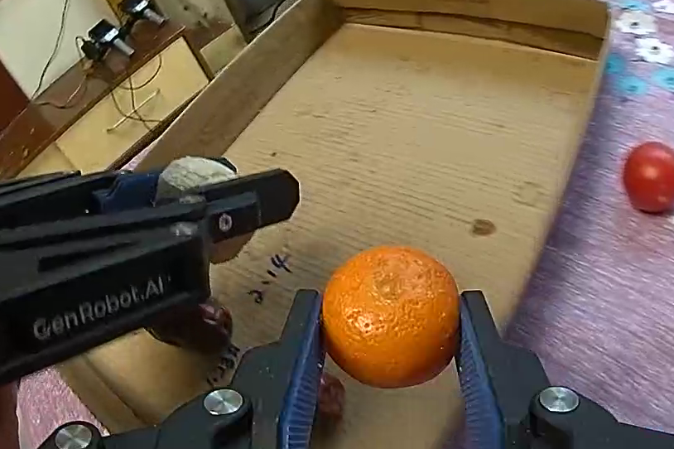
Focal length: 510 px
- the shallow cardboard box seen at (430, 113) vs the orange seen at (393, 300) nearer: The orange
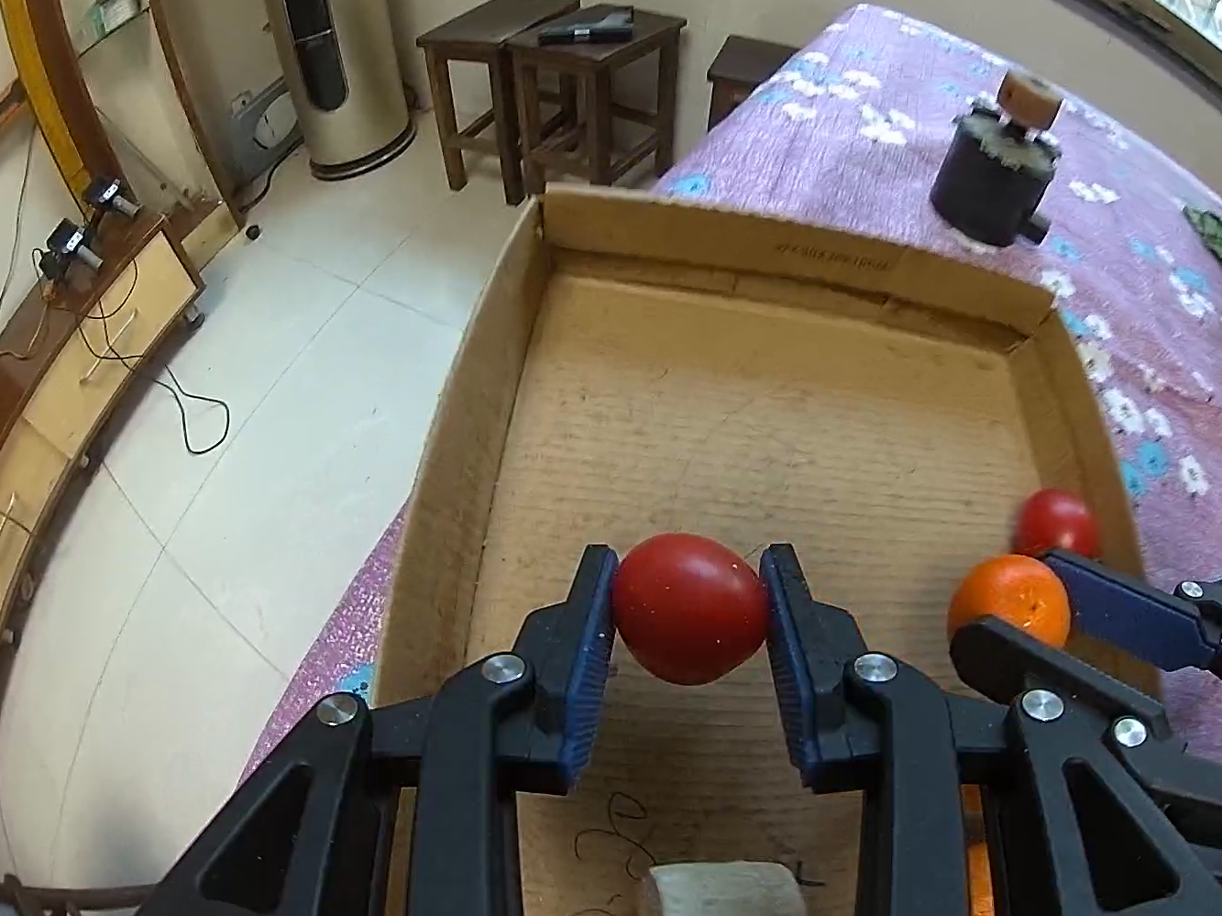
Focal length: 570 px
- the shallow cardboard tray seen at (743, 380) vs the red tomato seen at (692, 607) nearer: The red tomato
